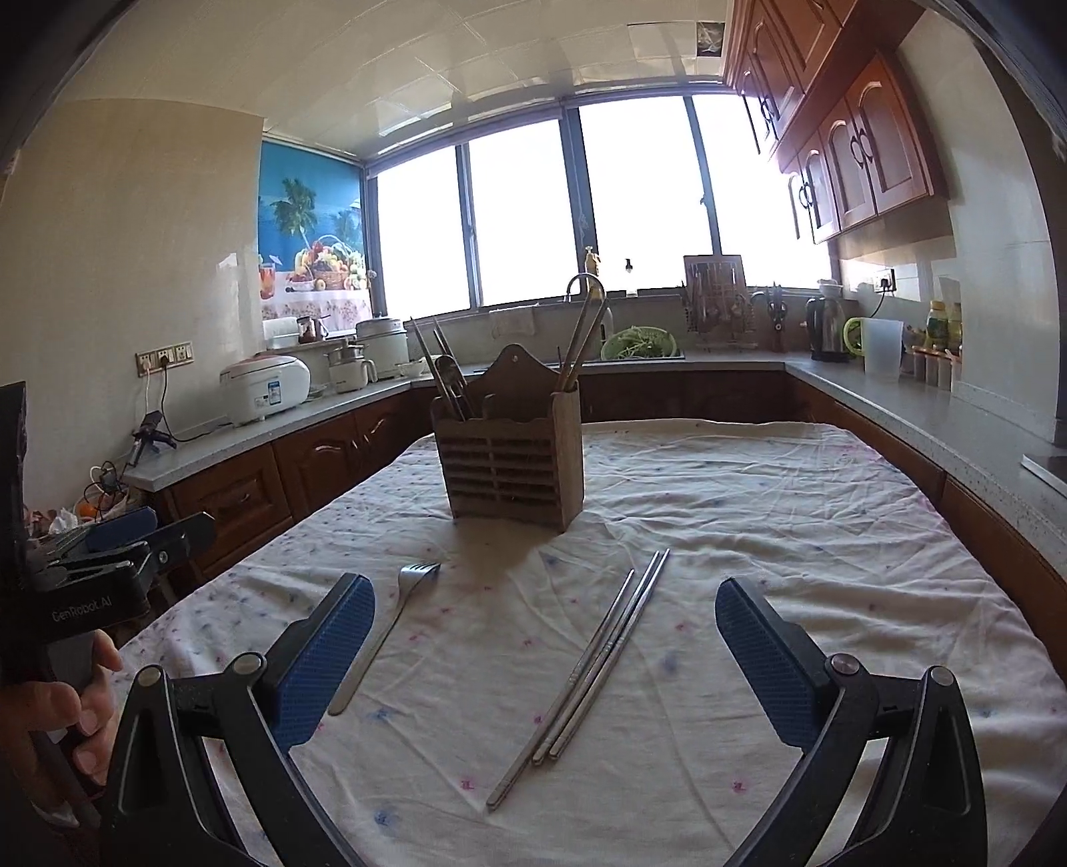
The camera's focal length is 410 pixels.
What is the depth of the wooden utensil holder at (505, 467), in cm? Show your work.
Real size ≈ 15.5 cm
Opposite edges: (442, 468), (582, 458)
Size in pixels = √((582 - 442)² + (468 - 458)²) = 140 px
Depth = focal length × real size / size in pixels = 410 × 15.5 / 140 = 45.4 cm
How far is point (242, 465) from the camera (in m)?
0.90
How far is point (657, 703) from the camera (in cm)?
19.7
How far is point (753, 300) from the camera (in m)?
1.45
